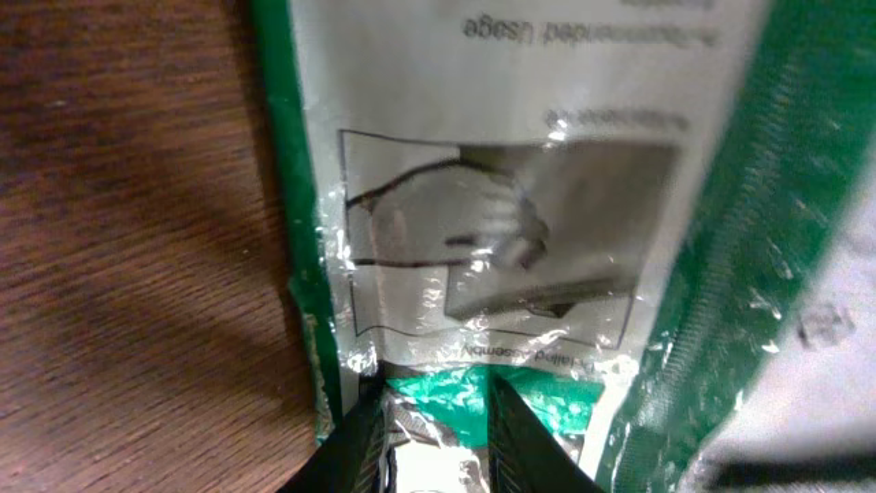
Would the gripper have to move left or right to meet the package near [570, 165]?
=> right
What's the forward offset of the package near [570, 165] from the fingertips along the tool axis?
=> 0.9 centimeters
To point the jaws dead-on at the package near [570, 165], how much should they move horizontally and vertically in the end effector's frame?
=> right by 2.5 centimeters / up by 5.0 centimeters
